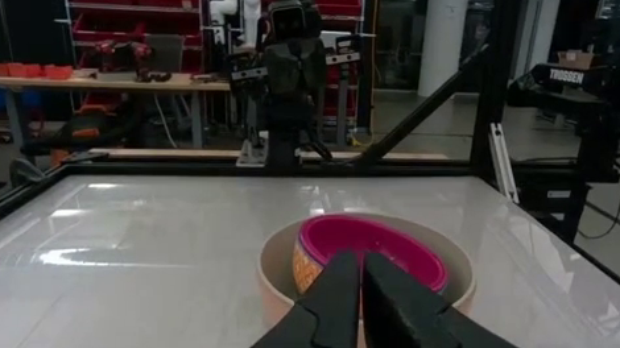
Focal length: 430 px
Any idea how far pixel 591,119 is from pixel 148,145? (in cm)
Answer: I'd say 284.1 centimetres.
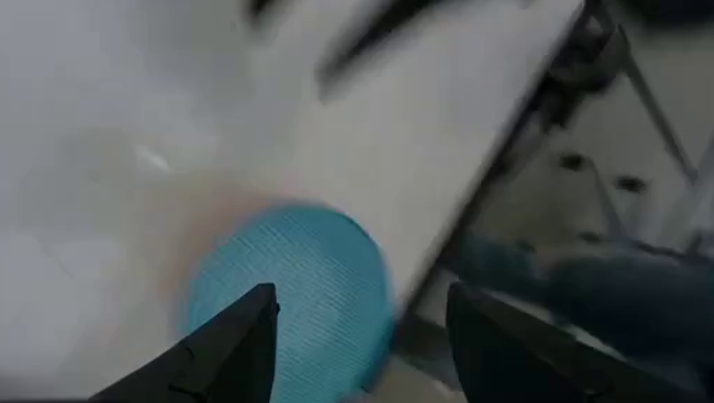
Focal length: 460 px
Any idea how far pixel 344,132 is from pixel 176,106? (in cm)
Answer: I'd say 11.0 centimetres.
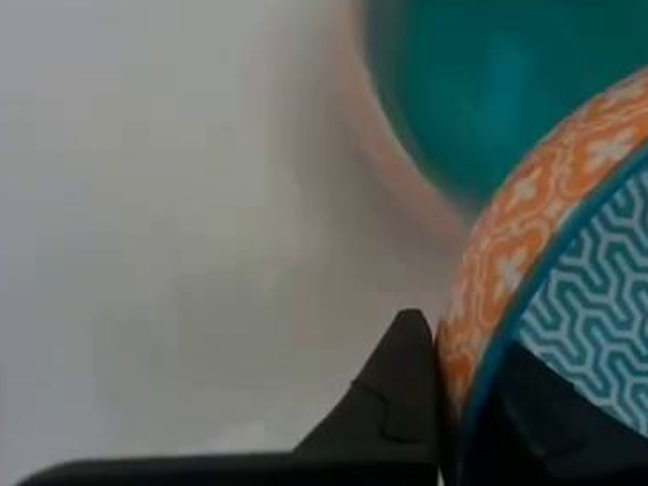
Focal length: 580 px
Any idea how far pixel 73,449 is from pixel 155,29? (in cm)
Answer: I'd say 16.8 centimetres.
